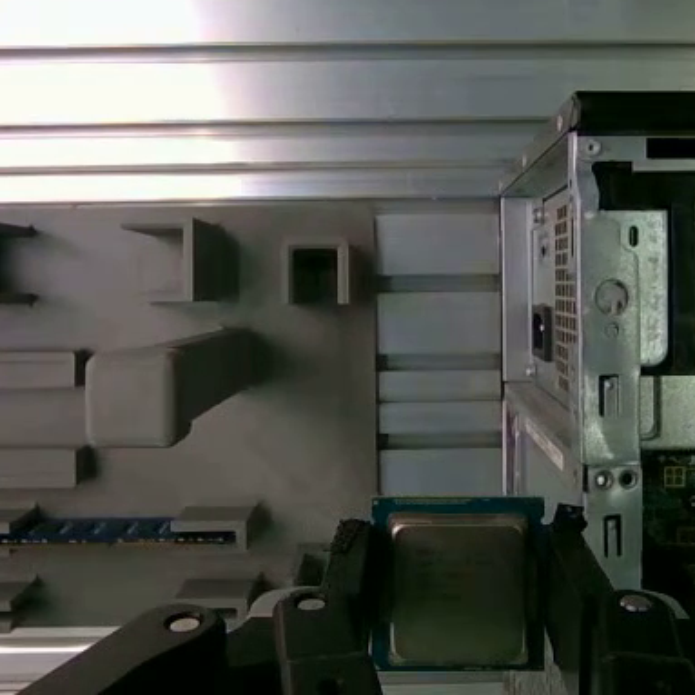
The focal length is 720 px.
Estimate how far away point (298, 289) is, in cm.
33.3
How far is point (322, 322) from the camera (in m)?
0.360
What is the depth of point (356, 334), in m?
0.361
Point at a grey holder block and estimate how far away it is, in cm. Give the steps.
Pixel: (146, 391)
Endpoints: (161, 343), (180, 439)
Apparent span = √((180 − 161)² + (439 − 343)²) = 98 px
Physical span ≈ 3.1 cm
Depth = focal length × physical span / apparent span = 720 × 3.1 / 98 = 22.8 cm
